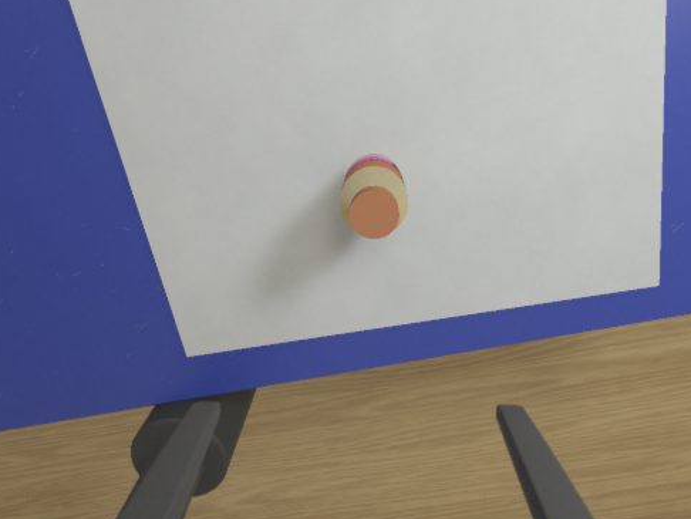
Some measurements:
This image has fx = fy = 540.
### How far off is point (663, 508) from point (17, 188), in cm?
approx 148.7 centimetres

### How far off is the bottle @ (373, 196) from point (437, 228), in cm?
approx 12.2 centimetres

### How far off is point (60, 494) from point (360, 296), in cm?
approx 127.6 centimetres

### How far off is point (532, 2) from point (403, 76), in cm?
approx 9.8 centimetres

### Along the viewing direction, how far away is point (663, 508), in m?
Estimated at 1.279 metres.

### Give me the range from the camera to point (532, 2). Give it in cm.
37.7 centimetres from the camera.

